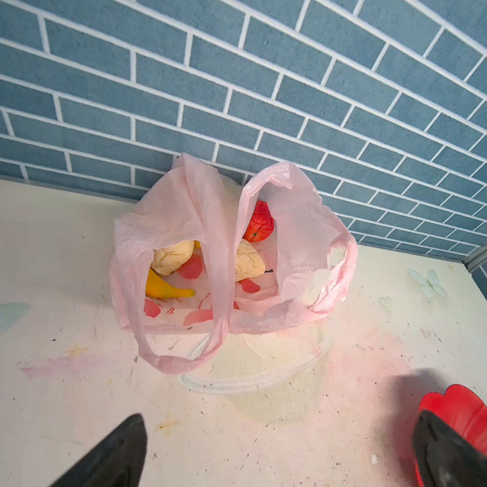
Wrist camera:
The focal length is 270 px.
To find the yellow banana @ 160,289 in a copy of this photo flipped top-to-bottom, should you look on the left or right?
Left.
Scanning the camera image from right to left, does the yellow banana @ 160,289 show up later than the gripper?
Yes.
